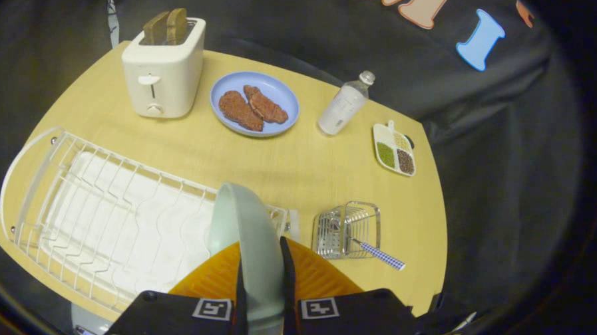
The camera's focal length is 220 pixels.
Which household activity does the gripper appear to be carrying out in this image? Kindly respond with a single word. Tidying
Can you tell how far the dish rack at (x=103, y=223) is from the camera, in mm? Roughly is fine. 236 mm
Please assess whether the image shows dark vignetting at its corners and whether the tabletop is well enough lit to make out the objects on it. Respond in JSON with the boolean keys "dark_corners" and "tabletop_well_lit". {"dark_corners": true, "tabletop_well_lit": true}
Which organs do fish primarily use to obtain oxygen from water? Fish primarily use their gills to obtain oxygen from water.
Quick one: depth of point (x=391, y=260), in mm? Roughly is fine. 248 mm
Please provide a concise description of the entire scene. A gripper with orange fingers holds a pale green object above a light wooden tabletop. On the table are a white toaster with two slices of bread, a blue plate bearing two brown pieces that resemble meat, a clear bottle with a white label, a small divided dish, a white wire rack and a metal wire basket with a checkered-handled utensil. The surroundings are covered in dark material, with some colored shapes visible near the top right.
